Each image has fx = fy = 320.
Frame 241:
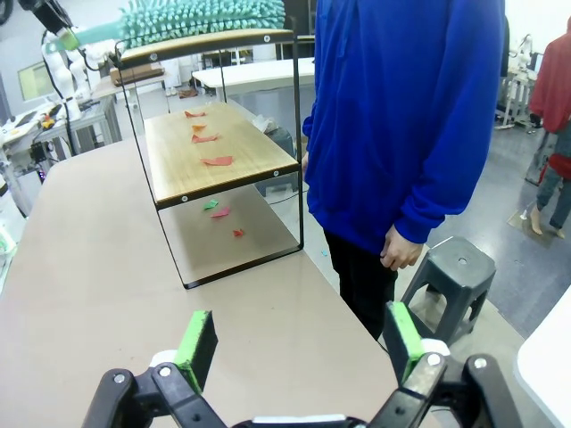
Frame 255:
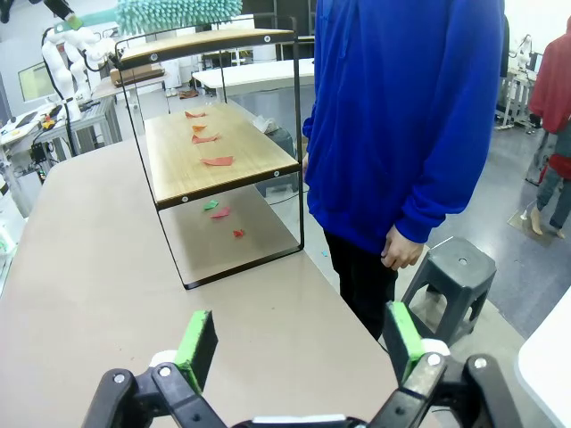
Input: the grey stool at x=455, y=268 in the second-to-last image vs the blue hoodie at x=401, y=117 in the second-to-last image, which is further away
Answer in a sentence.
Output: When the grey stool at x=455, y=268 in the second-to-last image and the blue hoodie at x=401, y=117 in the second-to-last image are compared by camera distance, the farther is the grey stool.
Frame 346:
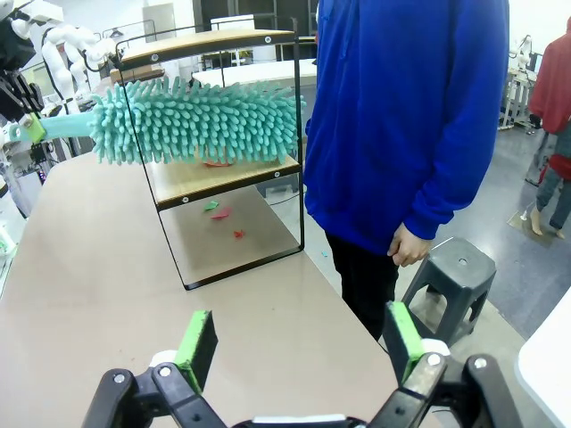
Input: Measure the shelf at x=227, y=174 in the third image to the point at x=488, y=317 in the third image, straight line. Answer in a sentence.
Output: The shelf at x=227, y=174 in the third image and the point at x=488, y=317 in the third image sit about 58.7 inches from each other.
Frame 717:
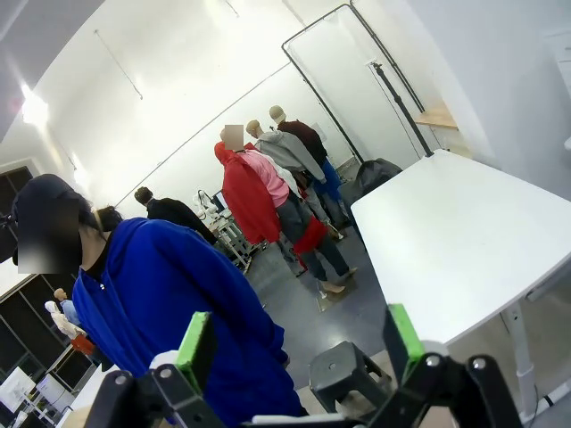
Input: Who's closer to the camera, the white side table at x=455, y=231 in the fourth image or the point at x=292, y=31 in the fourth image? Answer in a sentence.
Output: Of the white side table at x=455, y=231 in the fourth image and the point at x=292, y=31 in the fourth image, the shallower in depth is the white side table at x=455, y=231 in the fourth image.
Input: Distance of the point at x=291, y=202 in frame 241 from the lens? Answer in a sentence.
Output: The distance between the camera and the point at x=291, y=202 in frame 241 comes out to 89.8 inches.
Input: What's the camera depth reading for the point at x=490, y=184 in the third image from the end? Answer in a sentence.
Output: In camera coordinates, the point at x=490, y=184 in the third image from the end has a depth of 91.9 inches.
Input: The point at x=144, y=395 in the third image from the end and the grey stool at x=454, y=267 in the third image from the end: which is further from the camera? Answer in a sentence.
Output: Between the grey stool at x=454, y=267 in the third image from the end and the point at x=144, y=395 in the third image from the end, the one that lies farther from the camera is the grey stool at x=454, y=267 in the third image from the end.
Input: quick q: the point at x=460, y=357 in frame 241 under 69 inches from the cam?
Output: yes
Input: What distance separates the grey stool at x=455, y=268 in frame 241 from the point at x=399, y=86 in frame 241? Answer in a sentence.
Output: The point at x=399, y=86 in frame 241 lies at a distance from the grey stool at x=455, y=268 in frame 241 of about 33.6 inches.
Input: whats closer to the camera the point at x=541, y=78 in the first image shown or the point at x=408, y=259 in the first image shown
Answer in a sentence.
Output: From the camera's viewpoint, the closer of the point at x=541, y=78 in the first image shown and the point at x=408, y=259 in the first image shown is the point at x=408, y=259 in the first image shown.
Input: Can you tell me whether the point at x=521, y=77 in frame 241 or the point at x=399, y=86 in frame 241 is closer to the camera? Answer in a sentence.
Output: Of the point at x=521, y=77 in frame 241 and the point at x=399, y=86 in frame 241, the shallower in depth is the point at x=399, y=86 in frame 241.
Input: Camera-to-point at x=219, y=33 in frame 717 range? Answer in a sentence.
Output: In camera coordinates, the point at x=219, y=33 in frame 717 has a depth of 150.4 inches.
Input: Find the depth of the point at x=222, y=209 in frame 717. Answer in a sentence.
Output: The point at x=222, y=209 in frame 717 appears at a camera distance of 200.2 inches.
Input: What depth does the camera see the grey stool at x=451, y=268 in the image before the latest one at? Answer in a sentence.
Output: The distance from the camera to the grey stool at x=451, y=268 in the image before the latest one is 42.4 inches.
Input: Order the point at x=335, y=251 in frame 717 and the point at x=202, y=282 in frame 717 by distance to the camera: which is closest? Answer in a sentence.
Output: The nearer to the camera, of the point at x=335, y=251 in frame 717 and the point at x=202, y=282 in frame 717, is the point at x=202, y=282 in frame 717.
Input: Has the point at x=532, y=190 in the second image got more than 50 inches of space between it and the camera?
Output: yes
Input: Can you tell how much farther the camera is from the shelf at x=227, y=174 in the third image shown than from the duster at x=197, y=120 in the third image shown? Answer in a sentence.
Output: Measured from the camera, the shelf at x=227, y=174 in the third image shown sits behind the duster at x=197, y=120 in the third image shown by 2.5 inches.
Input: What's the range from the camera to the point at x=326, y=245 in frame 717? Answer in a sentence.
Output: The camera sees the point at x=326, y=245 in frame 717 at a depth of 107.5 inches.
